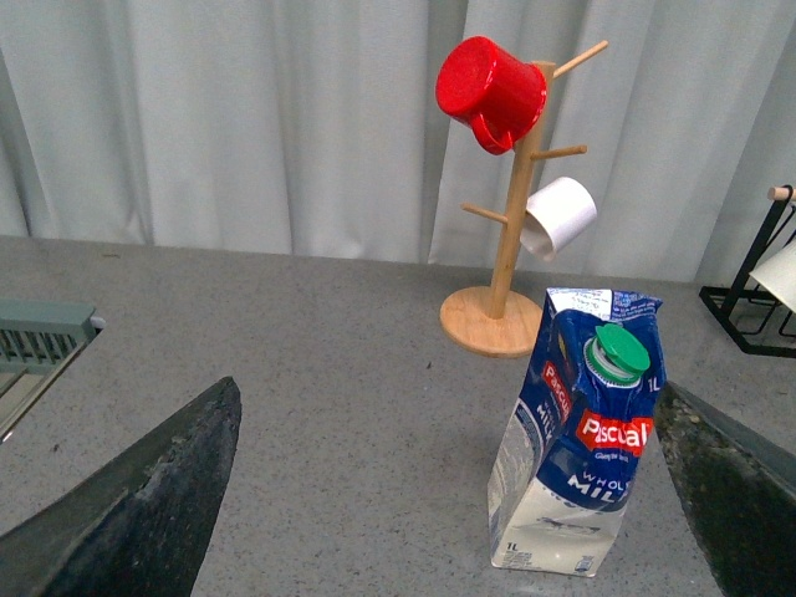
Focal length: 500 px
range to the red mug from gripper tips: 13.9in.
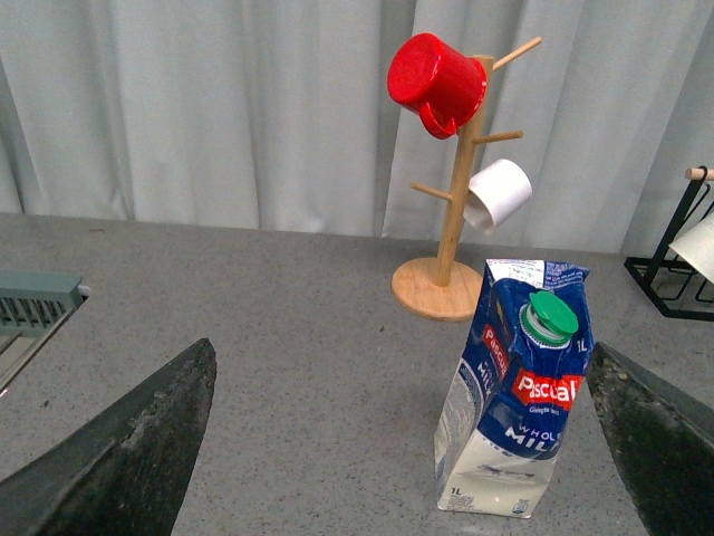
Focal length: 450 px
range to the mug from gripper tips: 13.8in.
